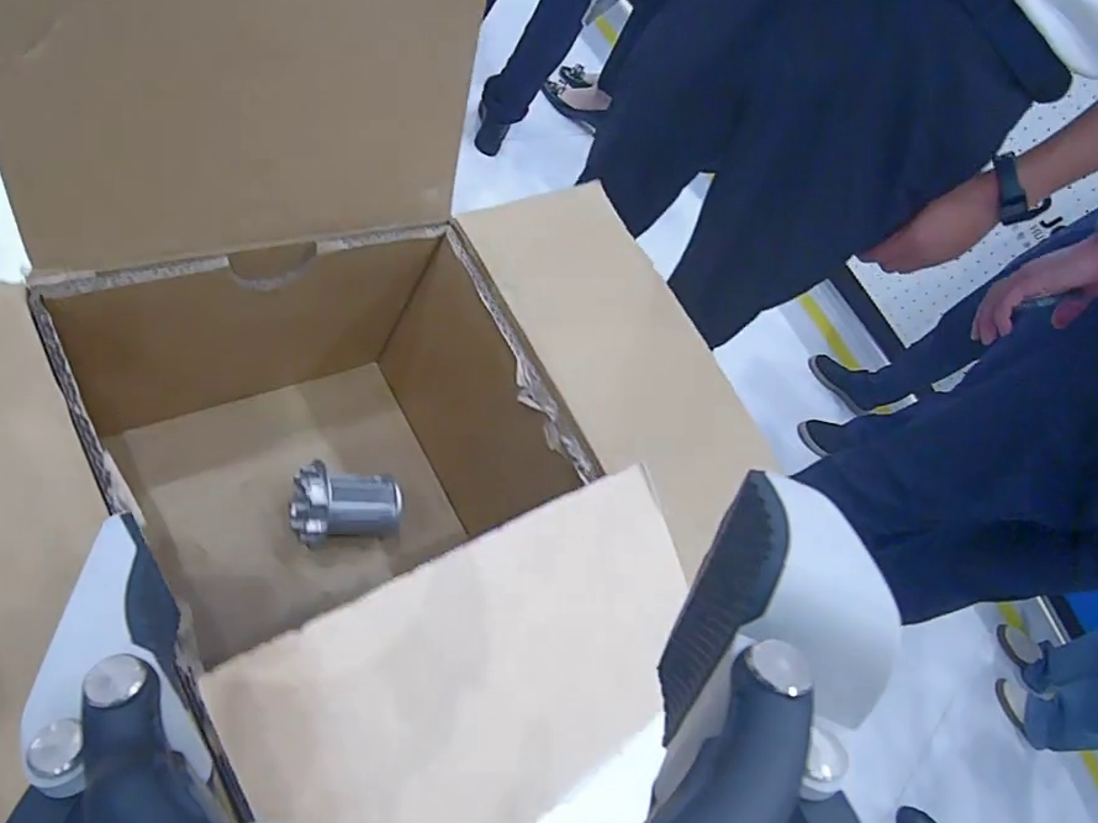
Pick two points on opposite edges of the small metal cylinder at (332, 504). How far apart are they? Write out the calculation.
Actual size ≈ 7.0 cm
Opposite edges: (290, 504), (401, 504)
Apparent size = 401 - 290 = 111 px
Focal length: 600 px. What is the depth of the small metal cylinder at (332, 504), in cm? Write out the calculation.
Distance = focal length * actual size / apparent size = 600 * 7.0 / 111 = 37.8 cm
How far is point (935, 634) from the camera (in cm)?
156.7
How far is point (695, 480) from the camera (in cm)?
33.7
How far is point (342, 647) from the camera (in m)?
0.216
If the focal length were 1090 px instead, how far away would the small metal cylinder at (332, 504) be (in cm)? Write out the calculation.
Distance = focal length * actual size / apparent size = 1090 * 7.0 / 111 = 68.7 cm
